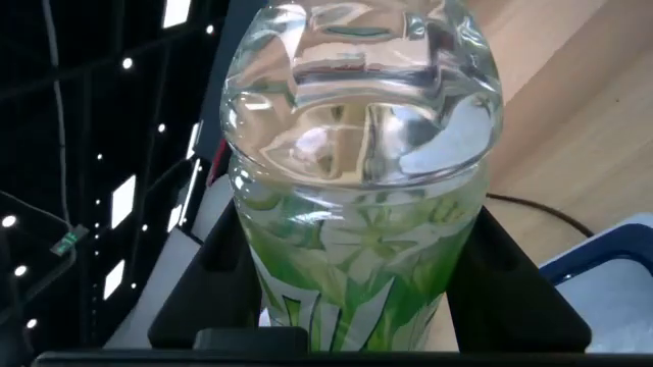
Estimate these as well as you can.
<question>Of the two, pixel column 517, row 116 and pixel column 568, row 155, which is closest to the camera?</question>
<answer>pixel column 568, row 155</answer>
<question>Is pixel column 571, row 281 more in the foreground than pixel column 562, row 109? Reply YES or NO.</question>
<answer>YES</answer>
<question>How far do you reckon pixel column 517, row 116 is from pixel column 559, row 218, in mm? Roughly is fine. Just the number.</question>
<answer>198</answer>
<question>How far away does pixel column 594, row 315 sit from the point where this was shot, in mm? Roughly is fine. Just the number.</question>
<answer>160</answer>
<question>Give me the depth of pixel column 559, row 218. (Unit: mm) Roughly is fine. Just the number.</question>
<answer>301</answer>
